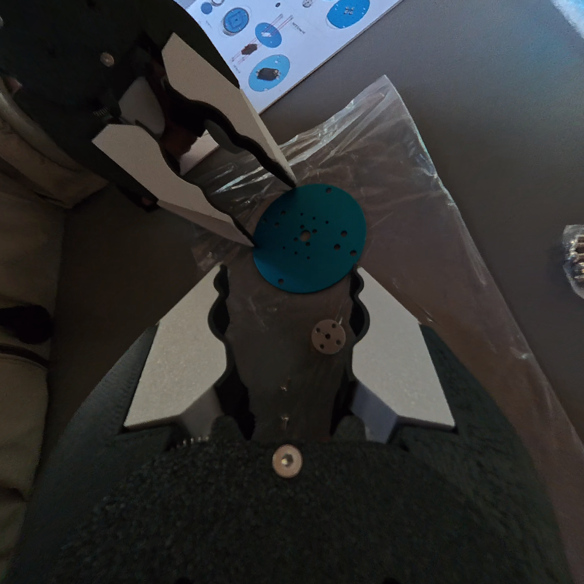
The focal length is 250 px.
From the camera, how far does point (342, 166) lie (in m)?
0.173

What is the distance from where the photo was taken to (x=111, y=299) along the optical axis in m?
0.215

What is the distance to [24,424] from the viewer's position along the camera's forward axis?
0.610ft

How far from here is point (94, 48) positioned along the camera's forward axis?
122mm

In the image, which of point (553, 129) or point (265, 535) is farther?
point (553, 129)

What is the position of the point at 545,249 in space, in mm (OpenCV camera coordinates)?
(128, -22, 124)

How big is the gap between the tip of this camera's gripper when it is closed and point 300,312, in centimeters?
2.9

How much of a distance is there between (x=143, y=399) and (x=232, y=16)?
367mm

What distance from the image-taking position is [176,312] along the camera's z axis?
0.096 m

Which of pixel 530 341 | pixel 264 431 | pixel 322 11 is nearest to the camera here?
pixel 530 341

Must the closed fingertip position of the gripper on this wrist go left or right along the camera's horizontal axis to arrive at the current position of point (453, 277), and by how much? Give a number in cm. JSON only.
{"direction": "right", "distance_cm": 8.9}

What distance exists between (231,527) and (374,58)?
27.3 cm

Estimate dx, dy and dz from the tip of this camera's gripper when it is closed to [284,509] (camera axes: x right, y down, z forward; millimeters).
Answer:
(0, 54, -109)

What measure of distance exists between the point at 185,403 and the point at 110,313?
0.195 meters

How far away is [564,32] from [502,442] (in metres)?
0.240

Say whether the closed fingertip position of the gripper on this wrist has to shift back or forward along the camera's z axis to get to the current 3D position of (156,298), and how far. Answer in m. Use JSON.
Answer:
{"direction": "forward", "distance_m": 0.047}

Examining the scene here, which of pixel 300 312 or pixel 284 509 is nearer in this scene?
pixel 284 509

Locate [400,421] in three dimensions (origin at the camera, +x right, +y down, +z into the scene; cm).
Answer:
(2.7, 3.2, 6.1)

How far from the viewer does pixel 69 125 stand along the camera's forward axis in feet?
0.416

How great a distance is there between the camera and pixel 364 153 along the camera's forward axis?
16.9 centimetres

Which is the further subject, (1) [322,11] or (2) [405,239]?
(1) [322,11]

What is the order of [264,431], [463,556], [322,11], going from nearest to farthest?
[463,556] → [264,431] → [322,11]

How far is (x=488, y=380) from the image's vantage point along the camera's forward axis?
4.67 inches

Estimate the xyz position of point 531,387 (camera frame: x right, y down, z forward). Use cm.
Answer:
(11.0, 4.4, 11.3)

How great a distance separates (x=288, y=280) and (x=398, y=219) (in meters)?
0.078

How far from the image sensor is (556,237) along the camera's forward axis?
0.406 ft

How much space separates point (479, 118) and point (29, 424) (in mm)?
382
